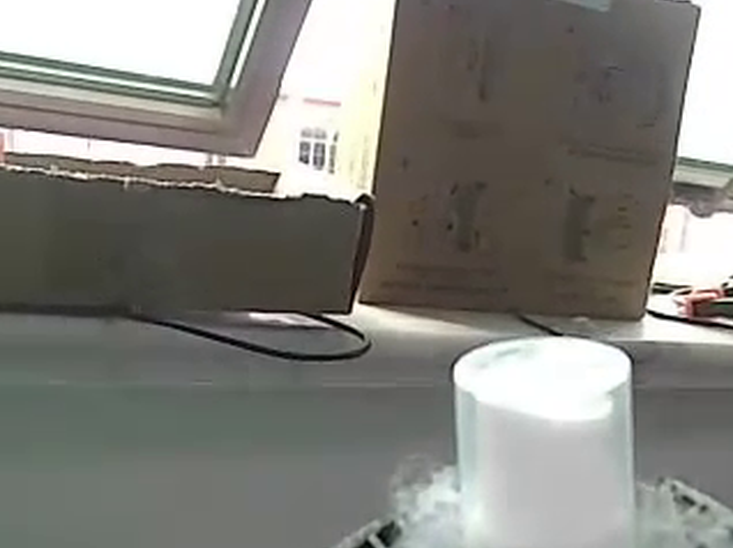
[request] Which one's nearer, the point at column 284, row 431 or the point at column 74, row 208? Return JSON.
[reply] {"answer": "point at column 74, row 208"}
[request] between the point at column 224, row 24 and the point at column 399, row 176 which is further from camera
Return JSON.
[reply] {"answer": "point at column 224, row 24"}
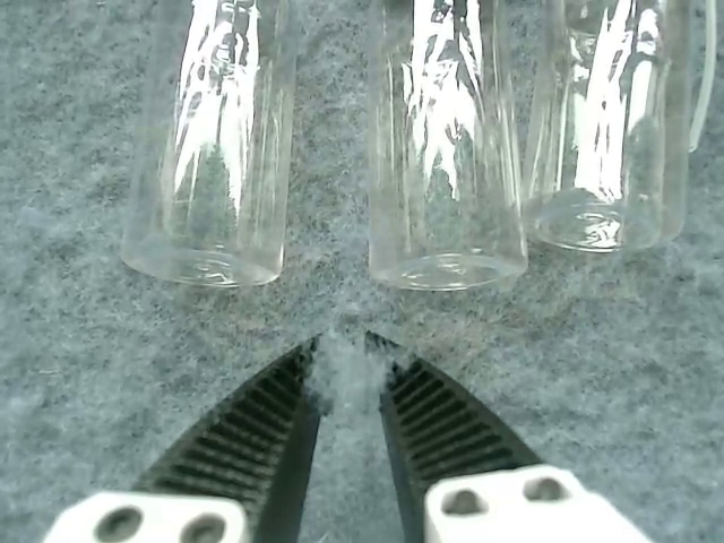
[request] Which one's nearer, the point at column 170, row 235 or the point at column 319, row 226? Return JSON.
[reply] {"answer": "point at column 170, row 235"}
[request] between the point at column 399, row 113 and the point at column 358, row 148 which is further from camera
Return JSON.
[reply] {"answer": "point at column 358, row 148"}
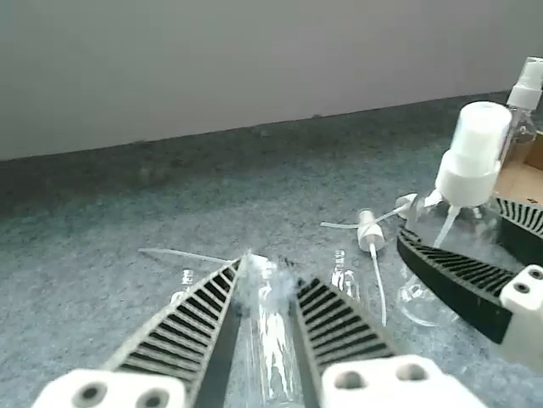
[request] Which one's nearer, the point at column 48, row 204 or the point at column 137, row 254? Return JSON.
[reply] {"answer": "point at column 137, row 254"}
[request] between the point at column 340, row 224 and the point at column 74, row 165 which is further from camera
Return JSON.
[reply] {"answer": "point at column 74, row 165"}
